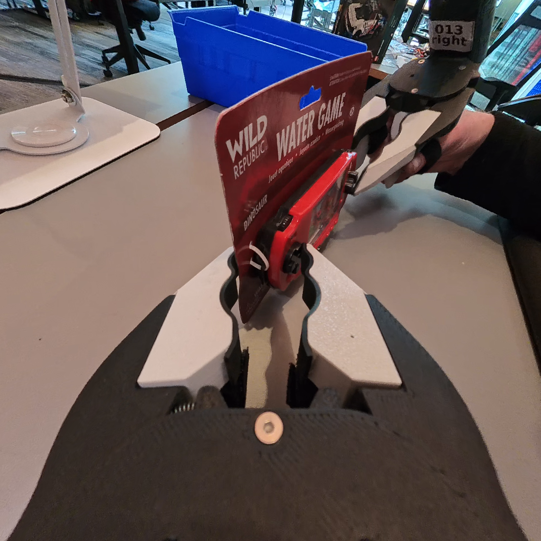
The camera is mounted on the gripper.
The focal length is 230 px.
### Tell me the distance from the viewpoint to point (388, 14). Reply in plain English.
The depth is 113.8 centimetres.

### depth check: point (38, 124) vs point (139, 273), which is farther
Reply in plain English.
Point (38, 124) is farther.

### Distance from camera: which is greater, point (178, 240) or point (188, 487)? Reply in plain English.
Point (178, 240) is more distant.

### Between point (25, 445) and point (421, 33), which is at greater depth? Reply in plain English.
Point (421, 33) is the farther one.

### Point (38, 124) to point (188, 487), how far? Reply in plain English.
Best guess: 41.9 centimetres.

